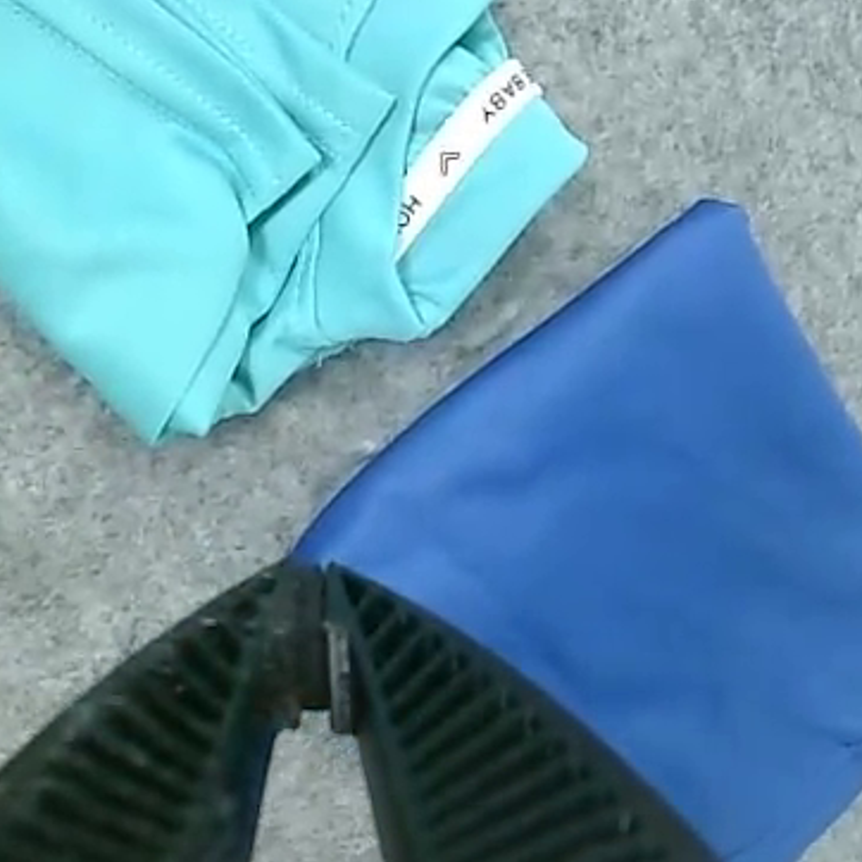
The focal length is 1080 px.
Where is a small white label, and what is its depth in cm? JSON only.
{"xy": [506, 91], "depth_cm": 22.5}
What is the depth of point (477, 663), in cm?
11.4
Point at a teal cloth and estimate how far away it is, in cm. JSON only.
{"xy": [160, 103], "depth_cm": 22.0}
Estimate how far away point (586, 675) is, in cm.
29.2
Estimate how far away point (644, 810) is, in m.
0.092
